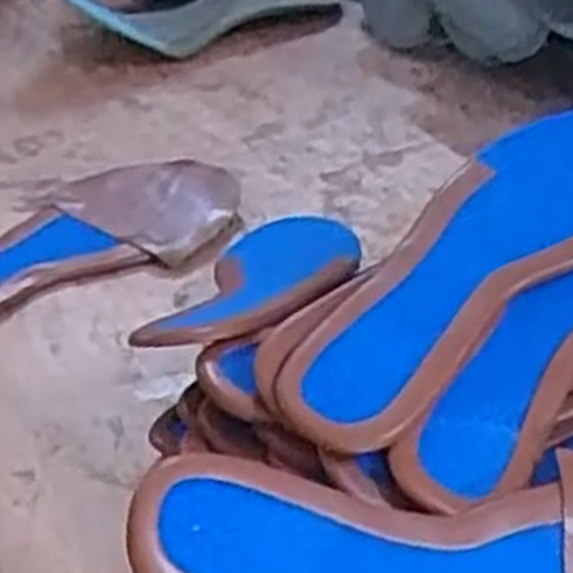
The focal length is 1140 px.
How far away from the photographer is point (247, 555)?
34.7 cm

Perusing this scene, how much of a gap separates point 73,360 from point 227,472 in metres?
0.216

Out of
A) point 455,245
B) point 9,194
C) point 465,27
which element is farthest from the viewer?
point 465,27

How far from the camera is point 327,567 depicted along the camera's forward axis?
1.168 ft

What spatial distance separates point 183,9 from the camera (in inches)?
33.11

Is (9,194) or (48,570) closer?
(48,570)

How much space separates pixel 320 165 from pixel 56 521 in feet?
1.000

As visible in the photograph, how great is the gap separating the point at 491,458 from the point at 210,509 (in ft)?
0.382

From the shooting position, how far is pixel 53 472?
1.630ft

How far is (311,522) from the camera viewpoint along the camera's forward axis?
0.361m

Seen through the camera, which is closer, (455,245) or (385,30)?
(455,245)

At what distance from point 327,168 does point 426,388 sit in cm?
30.4

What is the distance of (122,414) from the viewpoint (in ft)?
1.717

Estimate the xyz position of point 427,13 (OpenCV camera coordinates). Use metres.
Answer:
(0.095, -0.183, 0.769)

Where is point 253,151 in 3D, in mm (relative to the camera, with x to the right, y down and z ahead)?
(-20, -83, 705)

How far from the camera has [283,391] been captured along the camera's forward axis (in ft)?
1.339

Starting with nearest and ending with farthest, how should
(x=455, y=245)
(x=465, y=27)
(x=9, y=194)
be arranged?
(x=455, y=245)
(x=9, y=194)
(x=465, y=27)

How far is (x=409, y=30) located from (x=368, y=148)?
119mm

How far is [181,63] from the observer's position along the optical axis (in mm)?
798

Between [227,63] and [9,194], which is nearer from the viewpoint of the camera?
[9,194]

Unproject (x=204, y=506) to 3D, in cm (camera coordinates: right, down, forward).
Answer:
(-2.5, 6.7, 34.7)

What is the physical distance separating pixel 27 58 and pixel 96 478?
41.1 cm

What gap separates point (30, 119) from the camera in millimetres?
730
